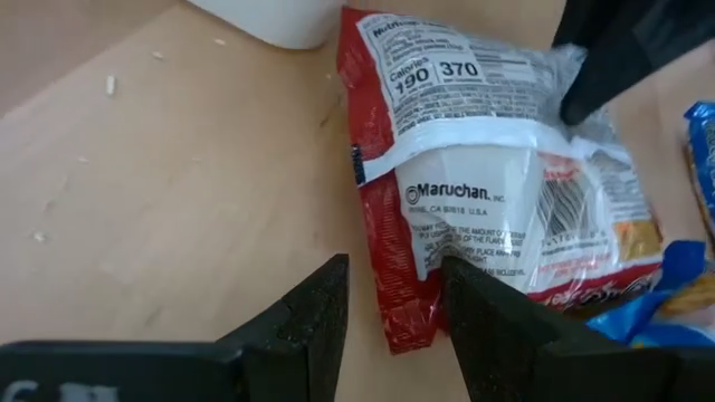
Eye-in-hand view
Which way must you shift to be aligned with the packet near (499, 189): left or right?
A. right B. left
A

